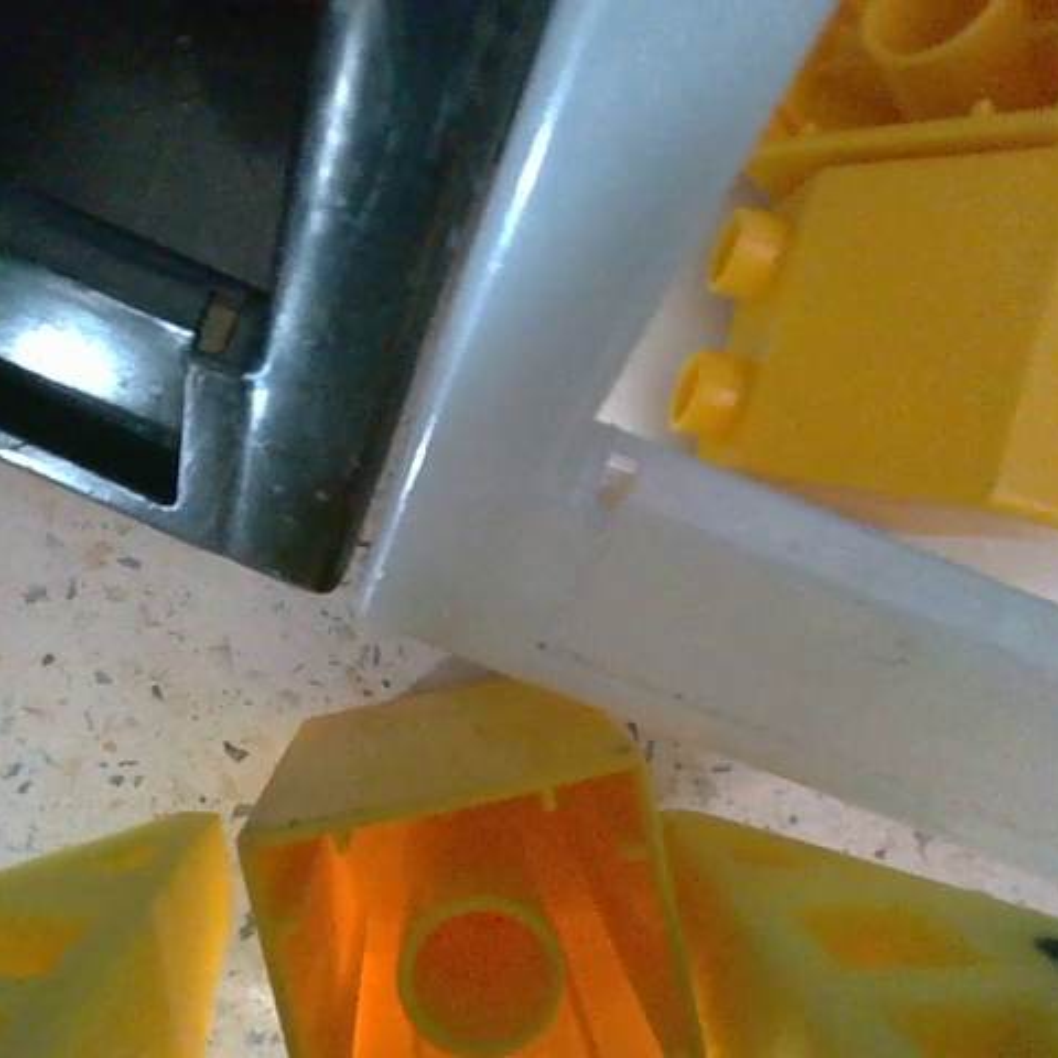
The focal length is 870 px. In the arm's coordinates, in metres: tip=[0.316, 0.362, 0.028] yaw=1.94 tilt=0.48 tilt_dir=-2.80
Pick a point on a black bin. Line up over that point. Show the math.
Black bin: pixel (261, 353)
Going straight down, the gripper lands at: (432, 858)
Gap right in the picture ~ -0.012 m
Gap up in the picture ~ 0.046 m
Picture right, in the arm's axes = (cos(yaw), sin(yaw)) = (cos(1.94), sin(1.94)) = (-0.361, 0.933)
Picture up, in the arm's axes = (-sin(yaw), cos(yaw)) = (-0.933, -0.361)
Move = gap right * picture right + gap up * picture up = -0.012 * (-0.361, 0.933) + 0.046 * (-0.933, -0.361) = (-0.039, -0.028) m
Goal = tip + move = (0.316, 0.362) + (-0.039, -0.028) = (0.277, 0.334) m
Length of the move = sqrt((-0.039)**2 + (-0.028)**2) = 0.048 m
Already lined up (within 0.02 m)? 0.048 >= 0.02, so no
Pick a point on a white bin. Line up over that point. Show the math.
White bin: pixel (591, 441)
Going straight down, the gripper lands at: (432, 858)
Gap right in the picture ~ 0.009 m
Gap up in the picture ~ 0.040 m
Picture right, in the arm's axes = (cos(yaw), sin(yaw)) = (cos(1.94), sin(1.94)) = (-0.361, 0.933)
Picture up, in the arm's axes = (-sin(yaw), cos(yaw)) = (-0.933, -0.361)
Move = gap right * picture right + gap up * picture up = 0.009 * (-0.361, 0.933) + 0.040 * (-0.933, -0.361) = (-0.041, -0.006) m
Goal = tip + move = (0.316, 0.362) + (-0.041, -0.006) = (0.275, 0.356) m
Length of the move = sqrt((-0.041)**2 + (-0.006)**2) = 0.041 m
Already lined up (within 0.02 m)? 0.041 >= 0.02, so no
